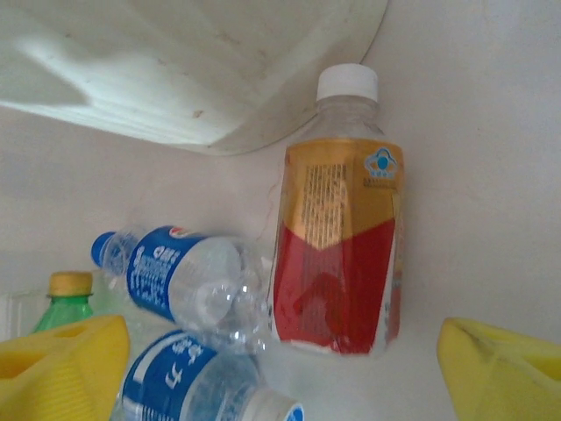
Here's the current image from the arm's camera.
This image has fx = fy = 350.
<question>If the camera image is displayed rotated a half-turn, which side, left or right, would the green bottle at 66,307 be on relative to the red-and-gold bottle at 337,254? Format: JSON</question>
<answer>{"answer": "right"}</answer>
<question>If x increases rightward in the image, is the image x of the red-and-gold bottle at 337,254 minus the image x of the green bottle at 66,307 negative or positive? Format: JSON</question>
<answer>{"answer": "positive"}</answer>
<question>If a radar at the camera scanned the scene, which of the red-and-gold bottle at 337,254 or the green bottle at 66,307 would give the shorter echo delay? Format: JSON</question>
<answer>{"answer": "the red-and-gold bottle"}</answer>
